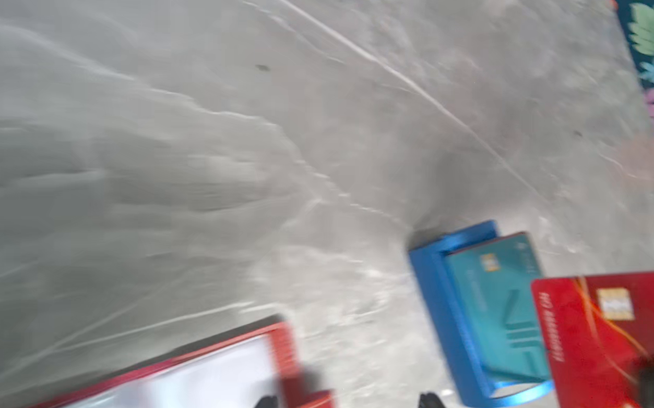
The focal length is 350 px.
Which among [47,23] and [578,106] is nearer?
[47,23]

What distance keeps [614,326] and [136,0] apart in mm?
293

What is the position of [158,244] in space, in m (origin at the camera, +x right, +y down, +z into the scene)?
(-0.084, 0.019, 0.183)

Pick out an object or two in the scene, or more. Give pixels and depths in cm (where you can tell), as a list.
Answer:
- red credit card (630,386)
- teal credit card (495,316): 20.9 cm

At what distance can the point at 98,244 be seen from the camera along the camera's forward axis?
174 millimetres

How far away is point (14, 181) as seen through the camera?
0.552 feet

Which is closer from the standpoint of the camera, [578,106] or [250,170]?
[250,170]

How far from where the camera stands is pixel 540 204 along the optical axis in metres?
0.310

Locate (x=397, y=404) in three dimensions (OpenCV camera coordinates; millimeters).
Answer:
(44, 116, 209)

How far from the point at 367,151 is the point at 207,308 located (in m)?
0.138

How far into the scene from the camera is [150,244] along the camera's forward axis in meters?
0.182

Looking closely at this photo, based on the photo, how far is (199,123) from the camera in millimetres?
207

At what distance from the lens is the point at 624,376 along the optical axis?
0.142 metres

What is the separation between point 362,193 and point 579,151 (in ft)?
0.917

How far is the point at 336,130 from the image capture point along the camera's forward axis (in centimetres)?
24.1

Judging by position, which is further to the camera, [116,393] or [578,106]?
[578,106]

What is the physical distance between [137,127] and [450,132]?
0.222 meters

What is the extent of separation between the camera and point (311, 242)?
0.215 m
